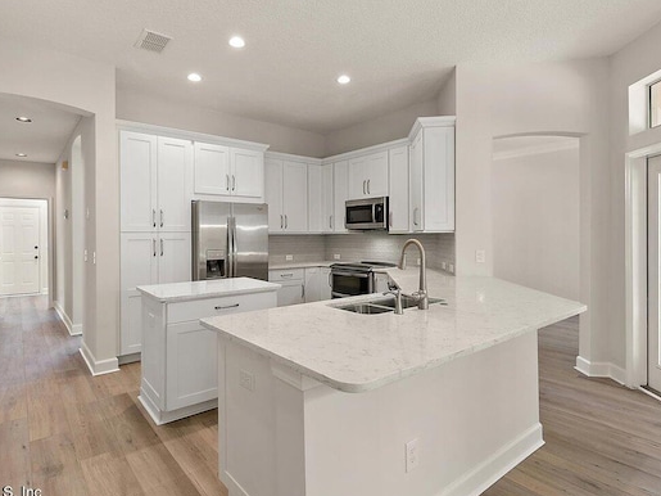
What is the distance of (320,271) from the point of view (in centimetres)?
555

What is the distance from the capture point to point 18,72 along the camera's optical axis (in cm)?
311

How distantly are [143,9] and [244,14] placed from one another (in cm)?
73

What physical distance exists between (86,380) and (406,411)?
3146mm

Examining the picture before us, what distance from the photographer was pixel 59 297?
646 cm

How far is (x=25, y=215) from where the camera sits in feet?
27.9

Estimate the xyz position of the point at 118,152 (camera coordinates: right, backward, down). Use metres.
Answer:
(-2.16, -3.81, -0.97)

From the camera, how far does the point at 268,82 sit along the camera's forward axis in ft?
13.6

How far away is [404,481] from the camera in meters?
1.69

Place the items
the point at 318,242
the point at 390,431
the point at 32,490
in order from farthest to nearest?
1. the point at 318,242
2. the point at 32,490
3. the point at 390,431

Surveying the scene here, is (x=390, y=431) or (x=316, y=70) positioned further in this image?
(x=316, y=70)

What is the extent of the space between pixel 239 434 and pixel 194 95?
3.99 m

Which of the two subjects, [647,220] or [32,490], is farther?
[647,220]

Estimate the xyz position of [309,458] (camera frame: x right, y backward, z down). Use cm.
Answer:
(-7, -137, 73)

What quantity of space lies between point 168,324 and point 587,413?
3123 millimetres

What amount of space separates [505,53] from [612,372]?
10.1 ft

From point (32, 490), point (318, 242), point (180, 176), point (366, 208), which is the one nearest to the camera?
point (32, 490)

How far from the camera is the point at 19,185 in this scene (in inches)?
277

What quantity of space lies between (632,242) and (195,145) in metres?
4.40

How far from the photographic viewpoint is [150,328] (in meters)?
2.84

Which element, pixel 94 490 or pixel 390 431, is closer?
pixel 390 431

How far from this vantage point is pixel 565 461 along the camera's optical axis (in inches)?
92.6

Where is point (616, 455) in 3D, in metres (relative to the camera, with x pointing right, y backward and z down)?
(1.71, -2.44, 1.25)
